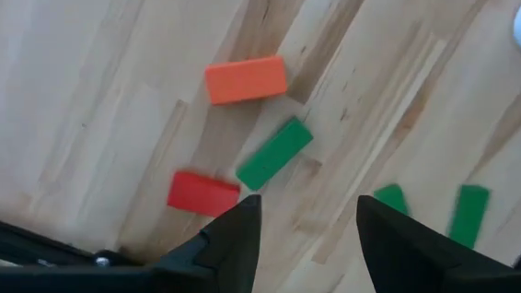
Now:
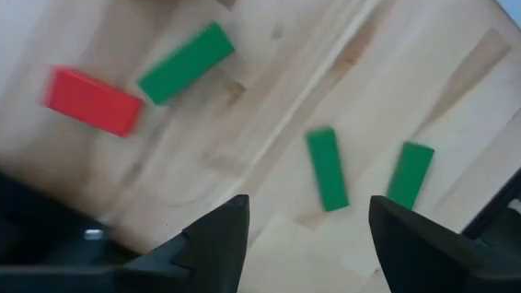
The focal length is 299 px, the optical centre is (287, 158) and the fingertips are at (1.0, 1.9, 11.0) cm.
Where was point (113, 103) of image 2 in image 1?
[216, 193]
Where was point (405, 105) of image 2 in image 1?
[458, 155]
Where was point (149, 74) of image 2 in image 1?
[245, 166]
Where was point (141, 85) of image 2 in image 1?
[238, 176]
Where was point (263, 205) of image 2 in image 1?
[342, 256]
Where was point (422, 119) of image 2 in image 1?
[475, 164]
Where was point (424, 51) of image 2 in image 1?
[471, 108]
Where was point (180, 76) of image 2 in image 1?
[271, 165]
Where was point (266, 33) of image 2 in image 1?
[336, 117]
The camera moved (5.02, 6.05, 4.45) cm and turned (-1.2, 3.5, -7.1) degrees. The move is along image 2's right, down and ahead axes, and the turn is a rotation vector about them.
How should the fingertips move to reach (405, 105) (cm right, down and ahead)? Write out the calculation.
In image 1: (458, 155)
Lens distortion: small
Corrected for the turn = (458, 155) rotated by (1.2, -3.5, 7.1) degrees = (434, 168)
Shift in y = 168 − 105 = 63 px
Pixels from centre = 168 − 158 = 10 px
Depth = (focal length × move down − pixels from centre × move ahead) / shift = (299 × 6.05 − 10 × 4.45) / 63 = (1808.95 − 44.5) / 63 = 1764.45 / 63 = 28.0 cm
Right of the camera = (x − centre x) × depth / focal length = (405 − 287) × 28.0 / 299 = 11.1 cm
Down from the camera = (y − centre y) × depth / focal length = (105 − 158) × 28.0 / 299 = -5.0 cm
From the fingertips = (right, down, depth) − fingertips = (11.1, -5.0, 28.0) − (1.0, 1.9, 11.0) = (10.1, -6.9, 17.0) cm
Between the fingers? no
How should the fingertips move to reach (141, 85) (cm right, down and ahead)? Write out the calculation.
In image 1: (238, 176)
Lens distortion: small
Corrected for the turn = (238, 176) rotated by (1.2, -3.5, 7.1) degrees = (218, 163)
Shift in y = 163 − 85 = 78 px
Pixels from centre = 163 − 158 = 5 px
Depth = (focal length × move down − pixels from centre × move ahead) / shift = (299 × 6.05 − 5 × 4.45) / 78 = (1808.95 − 22.25) / 78 = 1786.7 / 78 = 22.9 cm
Right of the camera ≈ -11.3 cm
Down from the camera ≈ -5.7 cm
From the fingertips = (right, down, depth) − fingertips = (-11.3, -5.7, 22.9) − (1.0, 1.9, 11.0) = (-12.3, -7.6, 11.9) cm
Between the fingers? no
